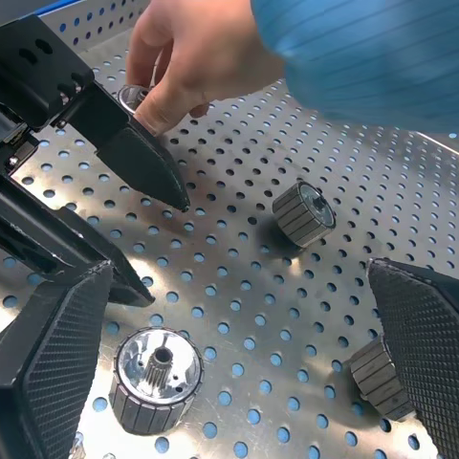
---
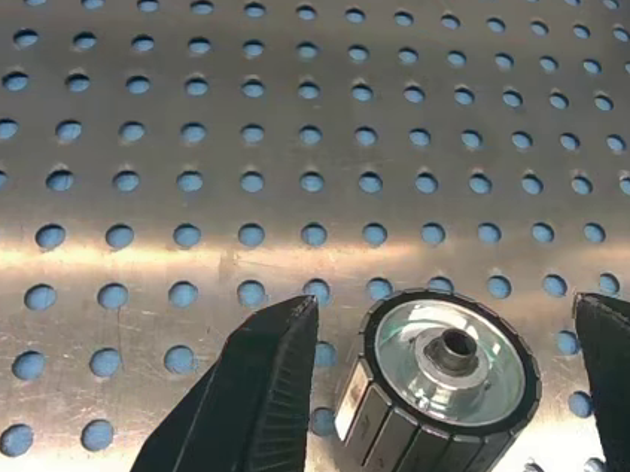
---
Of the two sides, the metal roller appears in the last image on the right.
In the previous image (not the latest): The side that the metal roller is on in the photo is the left.
